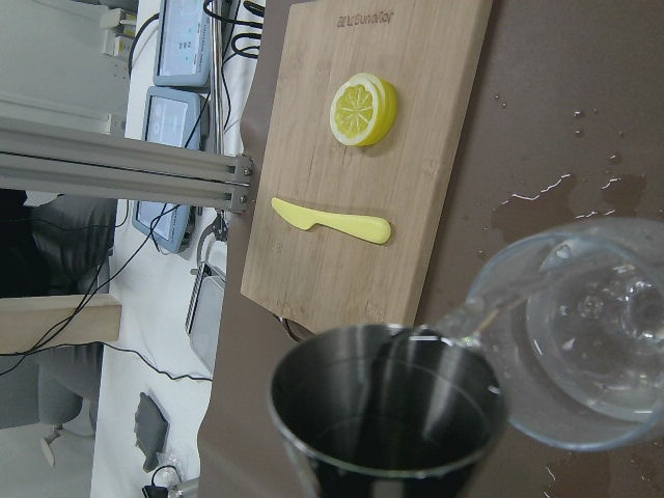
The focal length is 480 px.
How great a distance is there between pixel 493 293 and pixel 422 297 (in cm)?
23.3

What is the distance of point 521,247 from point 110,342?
1227 mm

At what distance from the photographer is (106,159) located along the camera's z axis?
468 mm

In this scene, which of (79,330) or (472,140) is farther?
(79,330)

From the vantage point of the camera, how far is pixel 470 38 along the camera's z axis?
14.27 inches

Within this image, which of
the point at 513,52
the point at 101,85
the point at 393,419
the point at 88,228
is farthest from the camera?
the point at 101,85

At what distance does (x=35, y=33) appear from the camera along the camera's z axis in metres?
1.984

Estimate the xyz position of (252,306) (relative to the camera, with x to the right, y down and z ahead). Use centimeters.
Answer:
(-9.7, 6.6, 58.4)

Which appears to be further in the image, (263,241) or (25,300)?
(25,300)

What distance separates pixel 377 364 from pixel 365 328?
0.056 feet

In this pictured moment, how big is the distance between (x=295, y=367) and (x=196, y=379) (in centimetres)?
73.8

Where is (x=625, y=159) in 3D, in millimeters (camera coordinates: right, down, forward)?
(182, -58, 300)

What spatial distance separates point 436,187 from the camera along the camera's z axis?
382mm

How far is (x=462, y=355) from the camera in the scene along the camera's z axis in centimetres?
19.8

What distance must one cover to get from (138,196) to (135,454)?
0.811 m

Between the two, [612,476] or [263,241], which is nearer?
[612,476]

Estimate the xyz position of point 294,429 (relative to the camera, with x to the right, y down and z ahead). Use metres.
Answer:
(-0.016, 0.075, 0.203)

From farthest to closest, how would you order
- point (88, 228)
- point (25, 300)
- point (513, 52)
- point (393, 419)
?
point (88, 228), point (25, 300), point (513, 52), point (393, 419)

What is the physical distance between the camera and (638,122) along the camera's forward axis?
0.295 meters

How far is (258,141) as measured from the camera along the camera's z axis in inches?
22.51

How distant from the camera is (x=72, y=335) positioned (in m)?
1.091

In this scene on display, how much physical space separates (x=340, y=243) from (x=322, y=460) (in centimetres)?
29.6

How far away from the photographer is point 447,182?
1.264 feet
